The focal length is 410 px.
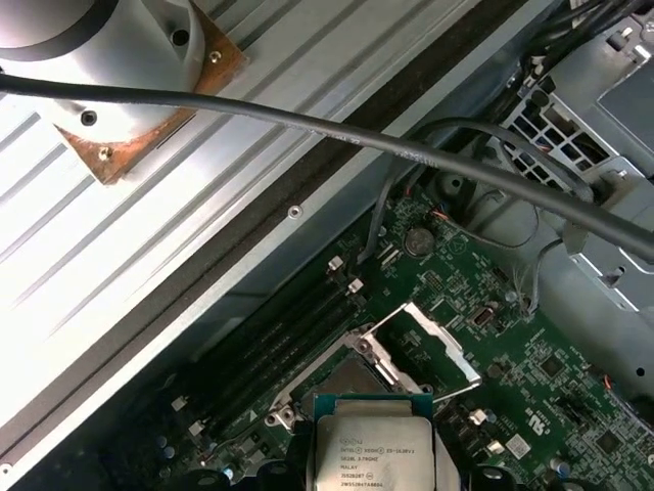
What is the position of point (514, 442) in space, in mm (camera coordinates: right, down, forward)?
(125, 128, 268)

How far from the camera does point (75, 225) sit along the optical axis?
333 millimetres

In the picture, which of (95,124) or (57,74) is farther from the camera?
(95,124)

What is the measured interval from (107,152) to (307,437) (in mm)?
297

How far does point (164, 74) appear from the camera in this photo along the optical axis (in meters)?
0.298

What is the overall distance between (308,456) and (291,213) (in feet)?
0.262

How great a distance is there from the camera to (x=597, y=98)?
0.696ft

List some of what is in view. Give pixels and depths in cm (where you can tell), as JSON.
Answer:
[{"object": "black cable", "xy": [409, 153]}, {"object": "cpu", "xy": [373, 445], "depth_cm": 13.5}]

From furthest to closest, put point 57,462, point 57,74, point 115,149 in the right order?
point 115,149 > point 57,74 > point 57,462

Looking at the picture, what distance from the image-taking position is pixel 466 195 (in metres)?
0.303

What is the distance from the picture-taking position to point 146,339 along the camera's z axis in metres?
0.142

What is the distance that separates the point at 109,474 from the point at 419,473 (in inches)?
9.82

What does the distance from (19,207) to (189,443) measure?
0.802ft

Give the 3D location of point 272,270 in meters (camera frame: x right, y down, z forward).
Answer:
(-0.031, 0.011, 0.231)

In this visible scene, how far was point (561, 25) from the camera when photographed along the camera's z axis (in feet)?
0.692

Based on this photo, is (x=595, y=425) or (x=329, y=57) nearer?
(x=595, y=425)

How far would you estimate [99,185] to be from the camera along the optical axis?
336 millimetres

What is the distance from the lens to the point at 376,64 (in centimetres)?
33.2
